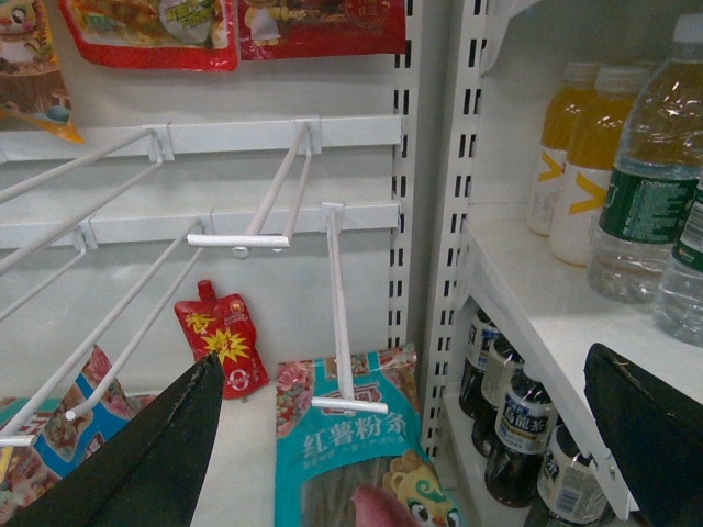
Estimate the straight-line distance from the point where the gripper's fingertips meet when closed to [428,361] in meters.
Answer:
0.59

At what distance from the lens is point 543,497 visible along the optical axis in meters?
0.44

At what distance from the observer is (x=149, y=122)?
1.482 feet

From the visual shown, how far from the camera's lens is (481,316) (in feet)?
1.93

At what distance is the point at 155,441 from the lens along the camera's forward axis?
0.07 m

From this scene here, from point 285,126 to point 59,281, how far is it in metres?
0.35

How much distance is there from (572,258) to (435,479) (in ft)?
0.90

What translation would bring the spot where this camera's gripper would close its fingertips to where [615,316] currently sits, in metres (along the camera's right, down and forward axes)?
(0.211, 0.011, 0.279)

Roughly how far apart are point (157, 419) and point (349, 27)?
395 mm

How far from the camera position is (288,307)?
23.59 inches

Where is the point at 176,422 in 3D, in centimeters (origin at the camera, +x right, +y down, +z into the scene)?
(-3.2, 2.5, 7.7)

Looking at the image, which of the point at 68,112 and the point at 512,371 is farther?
the point at 512,371

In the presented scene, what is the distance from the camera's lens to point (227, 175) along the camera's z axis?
1.602 ft

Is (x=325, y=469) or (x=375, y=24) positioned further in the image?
(x=325, y=469)

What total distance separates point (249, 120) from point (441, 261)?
29.6 centimetres

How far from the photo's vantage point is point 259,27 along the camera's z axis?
1.283 ft

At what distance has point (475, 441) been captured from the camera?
2.014 feet

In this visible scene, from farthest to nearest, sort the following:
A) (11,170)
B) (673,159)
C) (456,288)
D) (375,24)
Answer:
(456,288) → (11,170) → (375,24) → (673,159)

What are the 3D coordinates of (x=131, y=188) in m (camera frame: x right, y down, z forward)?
(-0.256, -0.099, 0.487)

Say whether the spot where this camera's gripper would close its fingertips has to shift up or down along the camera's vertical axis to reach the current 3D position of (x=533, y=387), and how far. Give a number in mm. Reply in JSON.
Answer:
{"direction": "down", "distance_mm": 93}

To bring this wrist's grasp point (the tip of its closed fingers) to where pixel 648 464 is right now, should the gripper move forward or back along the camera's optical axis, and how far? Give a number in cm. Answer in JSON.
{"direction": "back", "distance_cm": 1.8}

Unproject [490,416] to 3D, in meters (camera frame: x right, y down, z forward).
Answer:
(0.163, 0.178, 0.559)

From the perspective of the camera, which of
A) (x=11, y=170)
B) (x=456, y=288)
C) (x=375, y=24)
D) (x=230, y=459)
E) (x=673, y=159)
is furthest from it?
(x=456, y=288)

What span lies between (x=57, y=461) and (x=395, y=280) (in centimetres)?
42.2

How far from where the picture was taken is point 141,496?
68mm

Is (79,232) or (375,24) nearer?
(375,24)

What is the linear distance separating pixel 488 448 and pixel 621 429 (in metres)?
0.52
